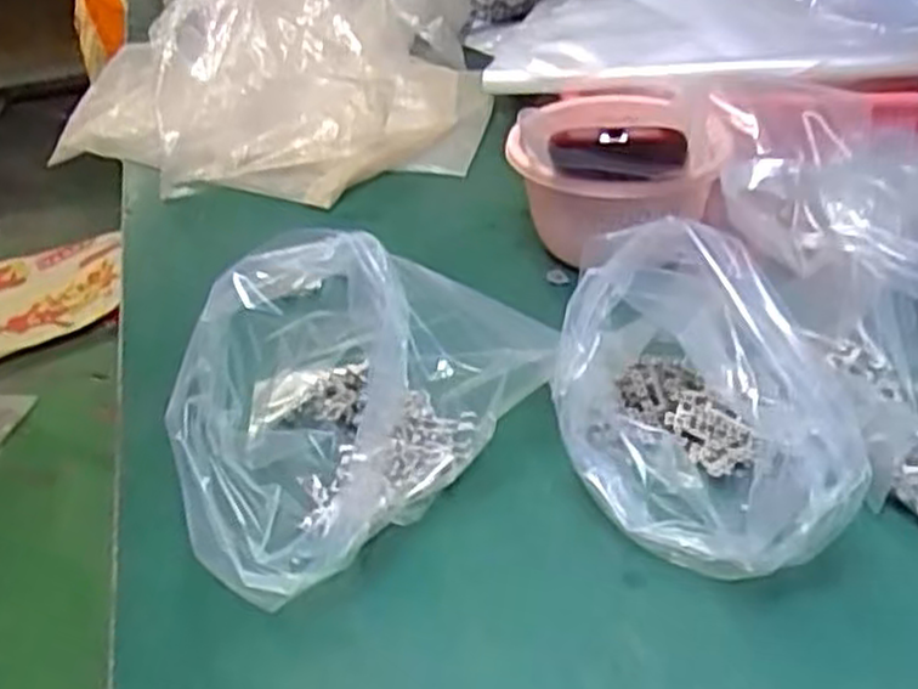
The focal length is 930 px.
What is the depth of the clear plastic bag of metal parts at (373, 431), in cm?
47.1
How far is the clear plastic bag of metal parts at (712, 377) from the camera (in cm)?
43.0
